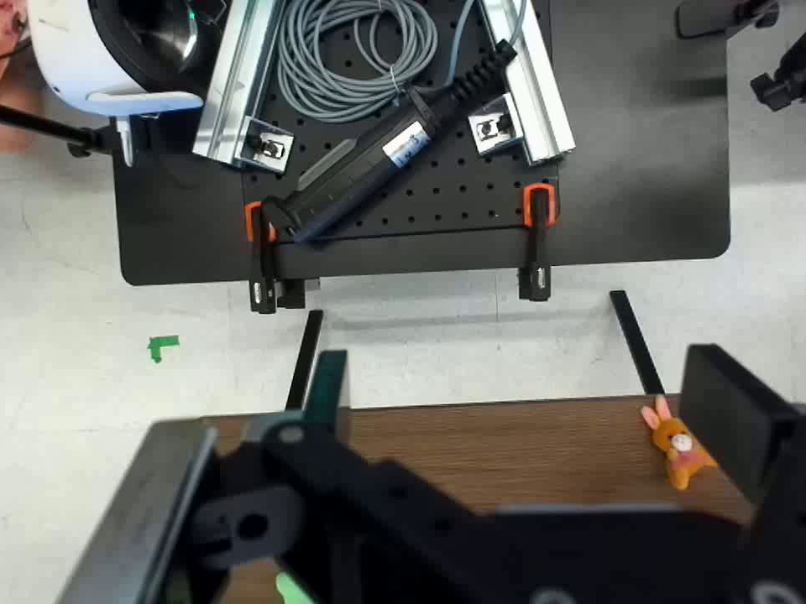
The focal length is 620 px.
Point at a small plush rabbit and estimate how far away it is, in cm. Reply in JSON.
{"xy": [688, 458], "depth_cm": 63.4}
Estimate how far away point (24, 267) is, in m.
1.473
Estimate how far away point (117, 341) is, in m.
1.464
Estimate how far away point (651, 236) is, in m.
0.633
